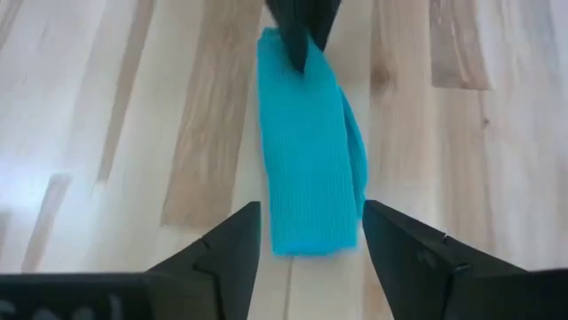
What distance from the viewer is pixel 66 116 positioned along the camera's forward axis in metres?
0.23

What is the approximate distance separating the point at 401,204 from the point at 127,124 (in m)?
0.21

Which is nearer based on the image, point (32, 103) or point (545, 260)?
point (545, 260)

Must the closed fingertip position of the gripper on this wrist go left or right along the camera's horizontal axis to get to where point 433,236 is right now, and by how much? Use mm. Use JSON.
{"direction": "right", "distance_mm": 28}

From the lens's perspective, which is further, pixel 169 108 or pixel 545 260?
pixel 169 108

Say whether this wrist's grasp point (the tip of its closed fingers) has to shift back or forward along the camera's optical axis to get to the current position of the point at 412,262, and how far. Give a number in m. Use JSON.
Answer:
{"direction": "back", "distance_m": 0.036}

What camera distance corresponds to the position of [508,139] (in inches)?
7.91

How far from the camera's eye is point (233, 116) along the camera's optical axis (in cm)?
21.4

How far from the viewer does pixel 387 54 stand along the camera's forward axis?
0.742 feet

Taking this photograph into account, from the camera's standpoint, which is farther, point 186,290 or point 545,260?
point 545,260

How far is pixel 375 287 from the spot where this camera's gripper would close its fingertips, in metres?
0.10

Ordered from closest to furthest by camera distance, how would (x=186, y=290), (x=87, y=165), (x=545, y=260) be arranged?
(x=186, y=290), (x=545, y=260), (x=87, y=165)

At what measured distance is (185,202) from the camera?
198 mm

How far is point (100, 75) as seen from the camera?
0.24 meters

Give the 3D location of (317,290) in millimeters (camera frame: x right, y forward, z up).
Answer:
(19, 173, -77)

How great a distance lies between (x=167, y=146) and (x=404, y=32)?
8.16 inches

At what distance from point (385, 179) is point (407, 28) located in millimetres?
131

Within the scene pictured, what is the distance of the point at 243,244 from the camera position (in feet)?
0.25

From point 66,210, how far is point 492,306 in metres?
0.25

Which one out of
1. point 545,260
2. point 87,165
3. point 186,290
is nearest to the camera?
point 186,290

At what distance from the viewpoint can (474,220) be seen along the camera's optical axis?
18.3cm

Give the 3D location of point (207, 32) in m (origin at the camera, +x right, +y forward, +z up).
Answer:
(-0.065, 0.241, 0.108)

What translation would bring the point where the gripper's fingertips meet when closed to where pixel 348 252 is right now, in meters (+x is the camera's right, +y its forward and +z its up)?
(0.029, 0.070, -0.038)

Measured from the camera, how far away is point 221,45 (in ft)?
0.77

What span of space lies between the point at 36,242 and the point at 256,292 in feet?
0.52

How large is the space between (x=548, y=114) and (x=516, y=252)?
10.5 centimetres

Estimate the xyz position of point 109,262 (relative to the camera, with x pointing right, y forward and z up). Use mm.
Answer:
(-116, 189, -67)
